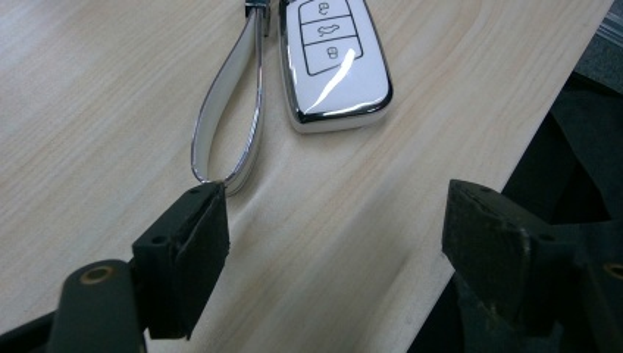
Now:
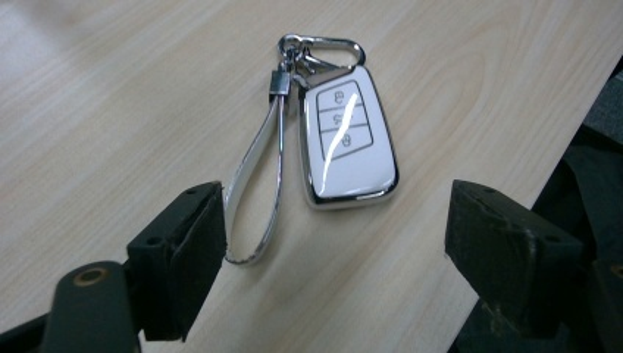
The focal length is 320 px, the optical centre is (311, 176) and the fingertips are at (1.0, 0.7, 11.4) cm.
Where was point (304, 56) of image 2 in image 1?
out of view
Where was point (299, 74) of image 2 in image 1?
out of view
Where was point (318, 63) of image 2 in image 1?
out of view
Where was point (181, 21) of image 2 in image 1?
out of view
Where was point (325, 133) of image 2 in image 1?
[309, 46]
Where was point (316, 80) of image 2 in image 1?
out of view
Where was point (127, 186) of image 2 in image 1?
[89, 115]
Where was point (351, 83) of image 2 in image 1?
out of view
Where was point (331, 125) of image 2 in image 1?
[315, 38]
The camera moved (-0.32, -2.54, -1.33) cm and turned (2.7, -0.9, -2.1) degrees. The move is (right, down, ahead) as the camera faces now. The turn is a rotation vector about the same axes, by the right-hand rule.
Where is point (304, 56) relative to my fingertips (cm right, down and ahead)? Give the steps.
Match in image 1: out of view, so can't triangulate
Depth ≈ 16.3 cm
Right of the camera = (x - centre x) · depth / focal length = (304 - 311) · 16.3 / 320 = -0.4 cm
Down from the camera = (y - centre y) · depth / focal length = (56 - 176) · 16.3 / 320 = -6.1 cm
From the fingertips = (right, down, depth) - fingertips = (-0.4, -6.1, 16.3) - (1.0, 0.7, 11.4) = (-1.4, -6.8, 4.9) cm
Between the fingers? no
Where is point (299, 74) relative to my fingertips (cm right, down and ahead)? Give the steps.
Match in image 1: out of view, so can't triangulate
Depth ≈ 14.9 cm
Right of the camera = (x - centre x) · depth / focal length = (299 - 311) · 14.9 / 320 = -0.6 cm
Down from the camera = (y - centre y) · depth / focal length = (74 - 176) · 14.9 / 320 = -4.7 cm
From the fingertips = (right, down, depth) - fingertips = (-0.6, -4.7, 14.9) - (1.0, 0.7, 11.4) = (-1.6, -5.4, 3.5) cm
Between the fingers? no
